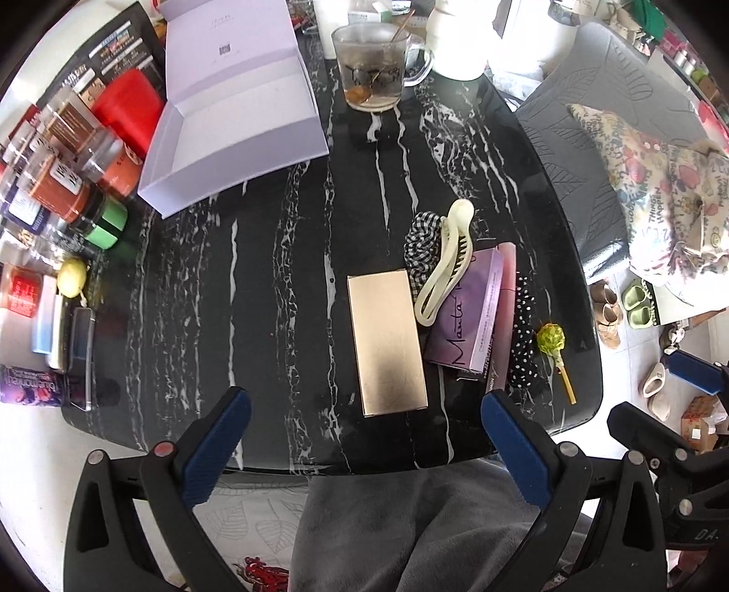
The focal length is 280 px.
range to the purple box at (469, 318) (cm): 18.7
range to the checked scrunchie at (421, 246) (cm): 21.3
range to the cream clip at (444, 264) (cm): 19.8
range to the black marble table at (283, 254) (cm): 25.1
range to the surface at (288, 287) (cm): 24.3
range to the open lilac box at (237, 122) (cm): 29.9
